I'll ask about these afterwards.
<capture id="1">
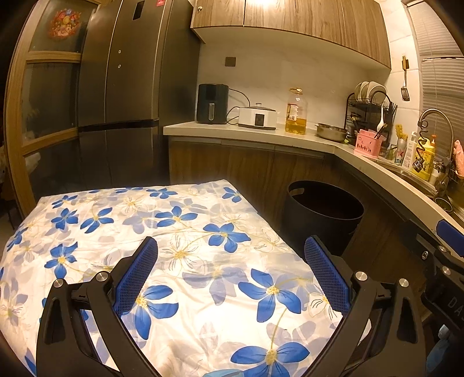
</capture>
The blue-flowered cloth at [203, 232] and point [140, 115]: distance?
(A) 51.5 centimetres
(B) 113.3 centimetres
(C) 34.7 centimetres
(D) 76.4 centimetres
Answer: D
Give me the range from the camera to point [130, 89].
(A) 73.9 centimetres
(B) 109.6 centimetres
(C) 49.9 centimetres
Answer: A
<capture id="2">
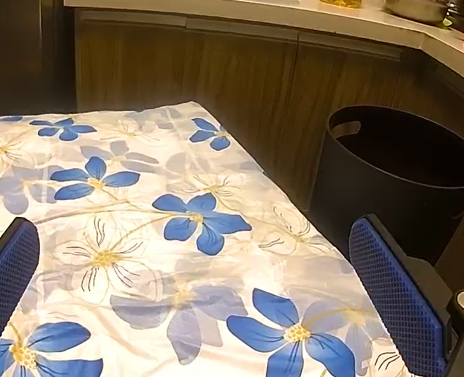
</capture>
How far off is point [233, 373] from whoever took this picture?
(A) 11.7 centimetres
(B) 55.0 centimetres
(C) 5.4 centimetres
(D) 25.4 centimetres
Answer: D
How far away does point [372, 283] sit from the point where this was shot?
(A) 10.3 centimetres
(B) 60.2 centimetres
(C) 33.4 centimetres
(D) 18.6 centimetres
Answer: A
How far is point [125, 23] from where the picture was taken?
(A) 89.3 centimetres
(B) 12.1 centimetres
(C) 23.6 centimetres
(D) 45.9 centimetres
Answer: A
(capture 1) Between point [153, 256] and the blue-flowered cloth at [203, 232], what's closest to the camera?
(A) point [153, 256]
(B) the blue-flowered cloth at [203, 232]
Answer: A
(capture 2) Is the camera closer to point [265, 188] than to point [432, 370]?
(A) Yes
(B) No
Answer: B
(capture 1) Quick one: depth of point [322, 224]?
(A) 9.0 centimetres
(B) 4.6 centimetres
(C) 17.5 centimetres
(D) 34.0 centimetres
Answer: D
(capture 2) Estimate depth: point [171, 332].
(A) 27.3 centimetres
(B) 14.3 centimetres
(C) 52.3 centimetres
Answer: A
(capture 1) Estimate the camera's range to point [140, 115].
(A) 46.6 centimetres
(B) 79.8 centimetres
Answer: B
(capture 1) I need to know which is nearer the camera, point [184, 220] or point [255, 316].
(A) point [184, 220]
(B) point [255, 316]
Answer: B
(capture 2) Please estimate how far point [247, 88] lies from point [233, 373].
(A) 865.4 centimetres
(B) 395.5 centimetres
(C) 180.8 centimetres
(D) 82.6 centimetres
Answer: D
